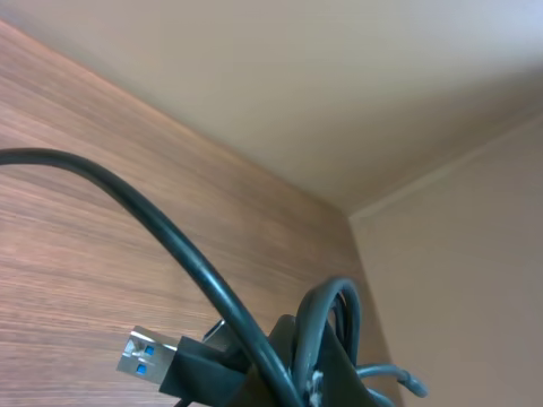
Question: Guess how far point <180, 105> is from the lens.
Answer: 668 millimeters.

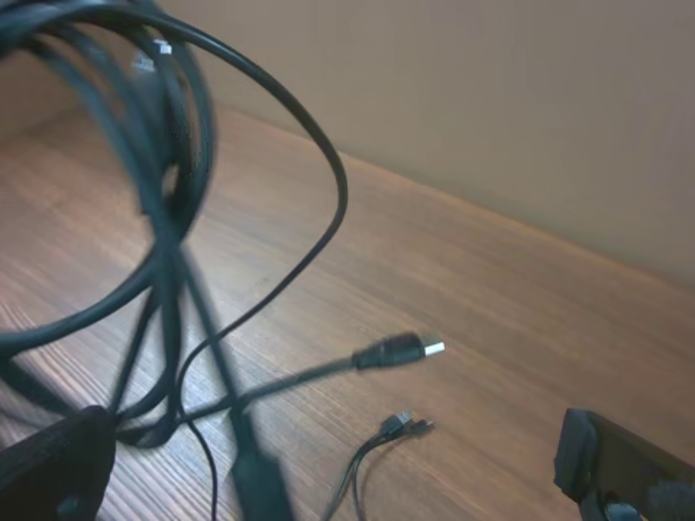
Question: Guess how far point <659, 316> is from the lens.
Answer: 548 millimeters.

